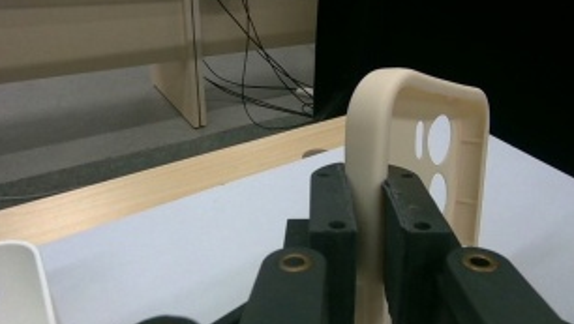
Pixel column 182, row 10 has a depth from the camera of 1624 millimetres.
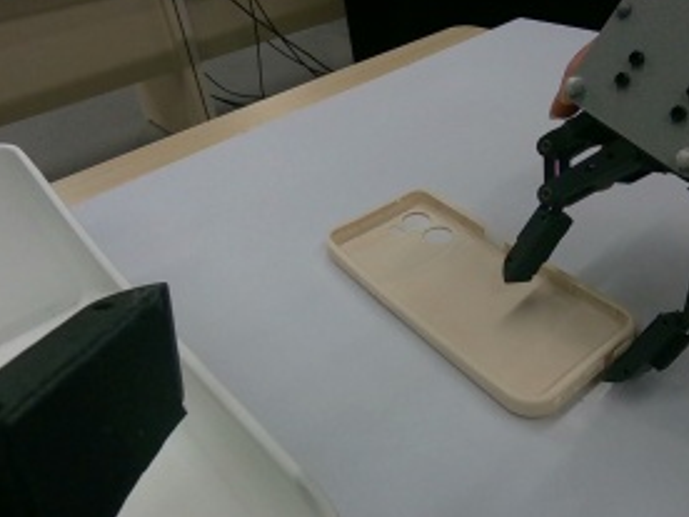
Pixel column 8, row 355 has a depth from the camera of 298 millimetres.
